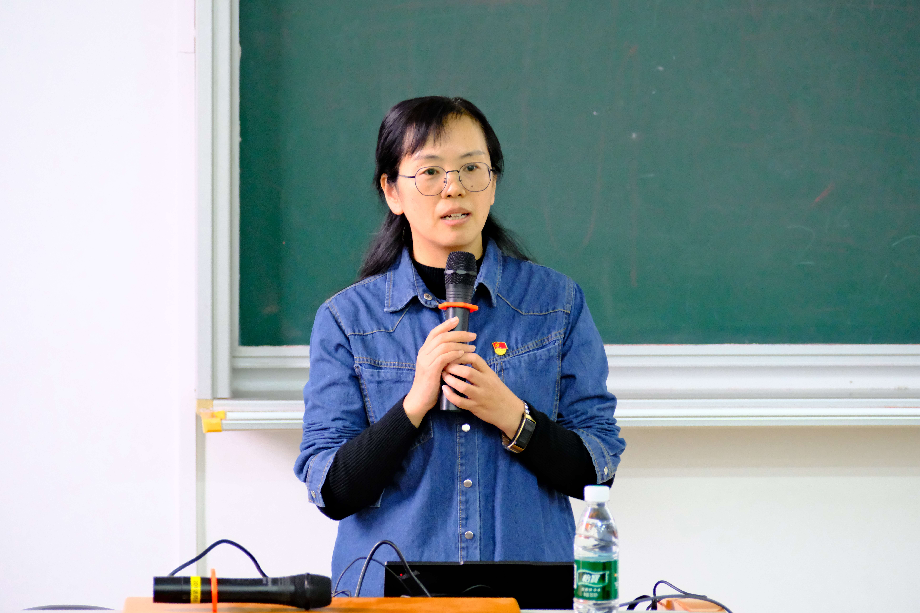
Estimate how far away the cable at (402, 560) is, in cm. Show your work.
Opposite edges: (354, 594), (431, 594)
Actual size parallel to the image plane ≈ 10.7 cm
Apparent size = 431 - 354 = 77 px
Focal length ≈ 4590 px
Distance = focal length · actual size / apparent size = 4590 · 10.7 / 77 = 637.8 cm
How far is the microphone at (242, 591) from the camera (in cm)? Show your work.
Opposite edges: (153, 591), (331, 591)
Actual size parallel to the image plane ≈ 23.6 cm
Apparent size = 331 - 153 = 178 px
Distance = focal length · actual size / apparent size = 4590 · 23.6 / 178 = 608.6 cm
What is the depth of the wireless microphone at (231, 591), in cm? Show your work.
Opposite edges: (153, 591), (331, 591)
Actual size parallel to the image plane ≈ 23.7 cm
Apparent size = 331 - 153 = 178 px
Distance = focal length · actual size / apparent size = 4590 · 23.7 / 178 = 611.1 cm
